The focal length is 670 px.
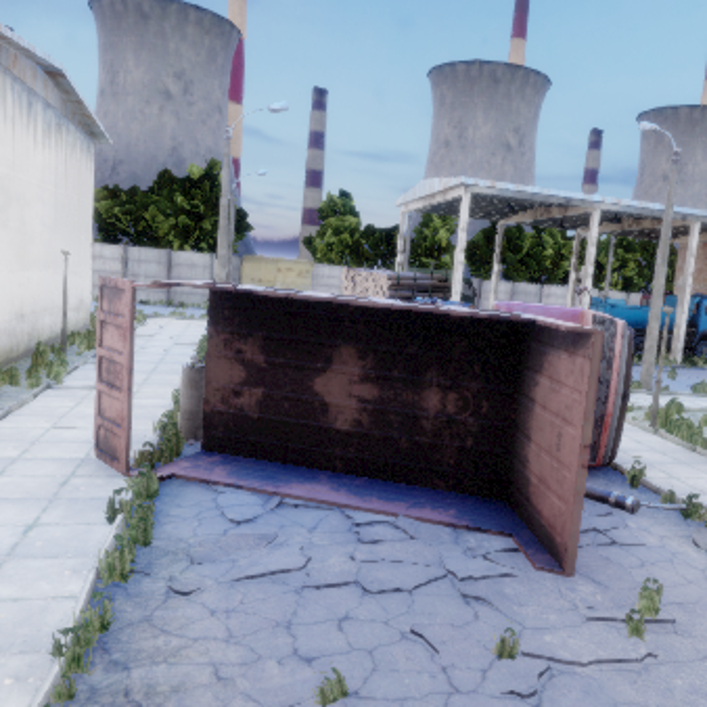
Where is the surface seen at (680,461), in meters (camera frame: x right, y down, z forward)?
(7.36, 2.43, 14.16)

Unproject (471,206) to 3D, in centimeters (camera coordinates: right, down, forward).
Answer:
(744, -899, 4068)

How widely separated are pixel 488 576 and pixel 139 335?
24.2m

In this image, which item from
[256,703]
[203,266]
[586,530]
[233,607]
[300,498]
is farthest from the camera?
[203,266]

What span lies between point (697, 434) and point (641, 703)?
38.0 ft

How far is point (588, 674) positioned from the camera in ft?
19.8

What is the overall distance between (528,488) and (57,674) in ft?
20.4

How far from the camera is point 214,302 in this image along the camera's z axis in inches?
474

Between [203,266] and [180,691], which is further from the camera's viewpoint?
[203,266]

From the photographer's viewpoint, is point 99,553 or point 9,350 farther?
point 9,350

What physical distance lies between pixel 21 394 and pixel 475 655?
13744 mm

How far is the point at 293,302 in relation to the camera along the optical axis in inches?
453

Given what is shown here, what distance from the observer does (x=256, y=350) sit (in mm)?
11830

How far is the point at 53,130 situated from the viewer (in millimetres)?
23824

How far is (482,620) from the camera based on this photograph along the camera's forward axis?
23.0 ft

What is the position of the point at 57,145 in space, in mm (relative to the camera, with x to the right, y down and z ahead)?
(-9897, -7056, 24414)

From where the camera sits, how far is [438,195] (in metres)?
36.1

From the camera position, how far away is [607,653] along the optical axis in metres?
6.28

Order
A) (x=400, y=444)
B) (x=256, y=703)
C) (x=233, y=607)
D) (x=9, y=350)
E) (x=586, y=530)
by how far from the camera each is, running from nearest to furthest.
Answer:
1. (x=256, y=703)
2. (x=233, y=607)
3. (x=586, y=530)
4. (x=400, y=444)
5. (x=9, y=350)

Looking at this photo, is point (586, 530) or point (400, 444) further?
point (400, 444)

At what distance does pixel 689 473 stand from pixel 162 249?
40586mm

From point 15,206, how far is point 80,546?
48.9ft

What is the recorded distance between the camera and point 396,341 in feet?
35.8
